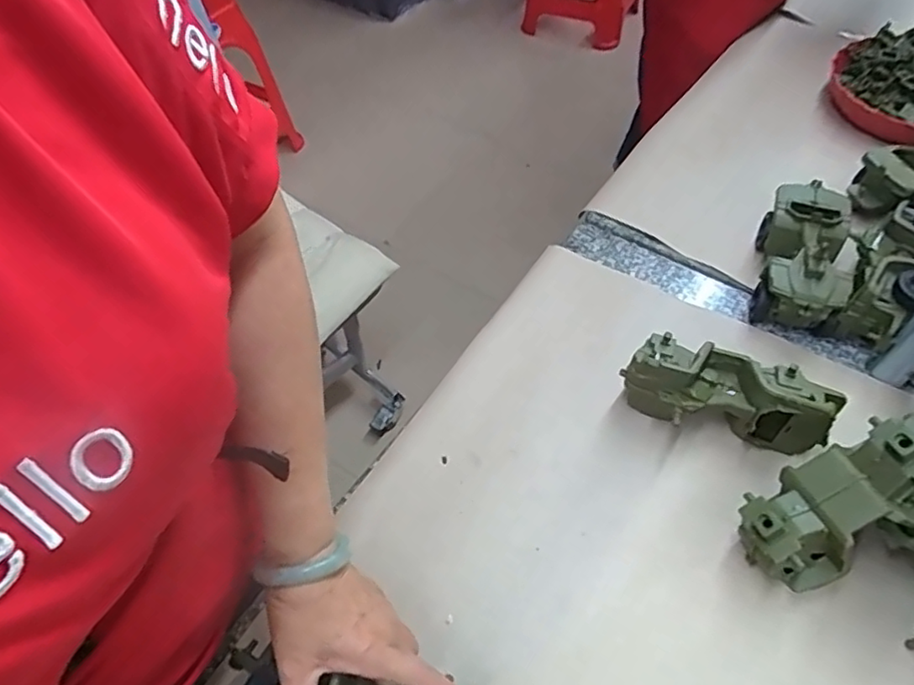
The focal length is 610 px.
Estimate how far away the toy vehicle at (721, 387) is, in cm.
56.5
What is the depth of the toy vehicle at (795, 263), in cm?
67.1
